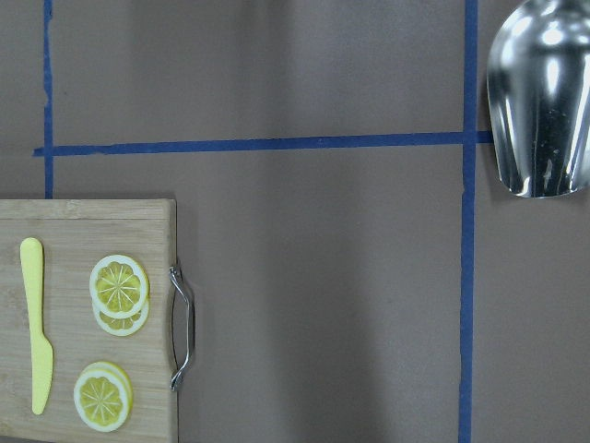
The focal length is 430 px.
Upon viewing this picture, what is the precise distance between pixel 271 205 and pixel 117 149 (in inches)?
6.47

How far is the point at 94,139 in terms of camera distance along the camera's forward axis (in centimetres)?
42.1

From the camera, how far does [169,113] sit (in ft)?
1.326

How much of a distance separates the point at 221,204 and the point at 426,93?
0.670 feet

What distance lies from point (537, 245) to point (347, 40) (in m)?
0.234

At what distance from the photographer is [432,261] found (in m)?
0.361

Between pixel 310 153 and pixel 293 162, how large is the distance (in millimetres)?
17

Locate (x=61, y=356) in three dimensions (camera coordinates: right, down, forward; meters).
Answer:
(-0.230, 0.134, 0.417)

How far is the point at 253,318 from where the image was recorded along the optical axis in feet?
1.290

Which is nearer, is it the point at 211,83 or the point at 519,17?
the point at 519,17

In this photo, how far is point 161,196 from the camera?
0.408 metres

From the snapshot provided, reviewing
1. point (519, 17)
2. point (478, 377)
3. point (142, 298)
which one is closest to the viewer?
point (519, 17)

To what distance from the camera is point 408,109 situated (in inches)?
14.21

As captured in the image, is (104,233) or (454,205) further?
(104,233)

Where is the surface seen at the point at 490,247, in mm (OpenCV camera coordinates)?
(160, 23, 351)

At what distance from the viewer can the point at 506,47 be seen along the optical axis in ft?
1.044

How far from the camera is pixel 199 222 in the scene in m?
0.401

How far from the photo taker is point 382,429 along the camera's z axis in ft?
1.223

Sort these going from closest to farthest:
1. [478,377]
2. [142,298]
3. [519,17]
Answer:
[519,17] → [478,377] → [142,298]

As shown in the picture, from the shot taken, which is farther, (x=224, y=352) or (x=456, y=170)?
(x=224, y=352)

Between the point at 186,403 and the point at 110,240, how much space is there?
0.564 ft

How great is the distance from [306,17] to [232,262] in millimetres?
230

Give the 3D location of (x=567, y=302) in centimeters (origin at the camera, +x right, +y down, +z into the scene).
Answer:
(21.7, 6.6, 34.1)
